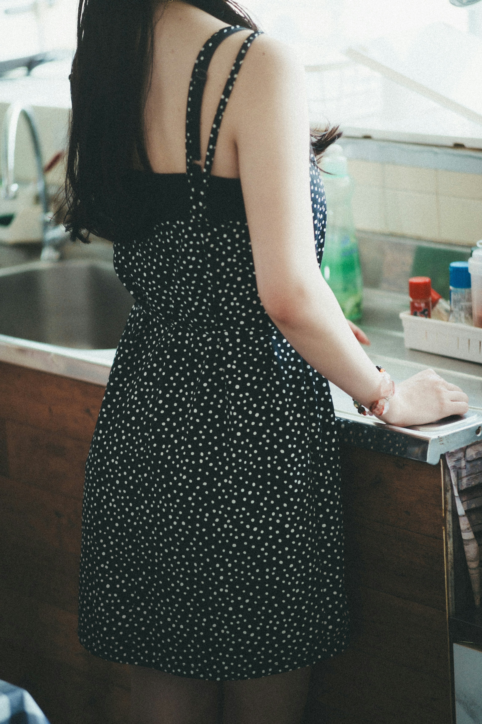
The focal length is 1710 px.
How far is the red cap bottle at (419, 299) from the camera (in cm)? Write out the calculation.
Edge pixels: (420, 276), (420, 316)
Physical size: about 6.2 cm
Size in pixels = 316 - 276 = 40 px
Depth = focal length * physical size / size in pixels = 1710 * 6.2 / 40 = 265.1 cm
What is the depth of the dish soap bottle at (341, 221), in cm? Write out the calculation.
Edge pixels: (332, 144), (352, 321)
Physical size: about 29.1 cm
Size in pixels = sqrt((352 - 332)^2 + (321 - 144)^2) = 178 px
Depth = focal length * physical size / size in pixels = 1710 * 29.1 / 178 = 279.6 cm
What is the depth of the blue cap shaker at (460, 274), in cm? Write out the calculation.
Edge pixels: (460, 261), (460, 288)
Physical size: about 4.1 cm
Size in pixels = 288 - 261 = 27 px
Depth = focal length * physical size / size in pixels = 1710 * 4.1 / 27 = 259.7 cm
